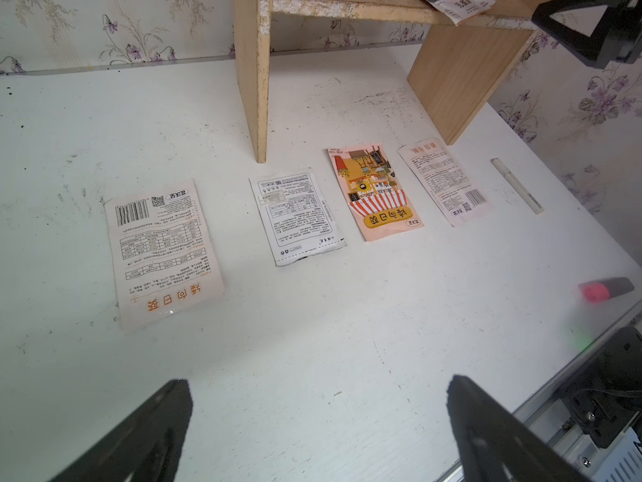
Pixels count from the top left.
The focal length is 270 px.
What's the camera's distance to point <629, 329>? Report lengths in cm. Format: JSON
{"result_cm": 42.7}
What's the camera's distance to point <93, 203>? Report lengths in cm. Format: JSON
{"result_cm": 35.1}
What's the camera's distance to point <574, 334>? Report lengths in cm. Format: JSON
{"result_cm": 41.3}
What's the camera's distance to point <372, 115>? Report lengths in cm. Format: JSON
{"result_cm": 54.6}
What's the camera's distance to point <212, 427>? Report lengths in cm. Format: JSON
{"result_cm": 27.5}
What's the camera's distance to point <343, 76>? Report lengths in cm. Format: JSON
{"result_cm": 58.4}
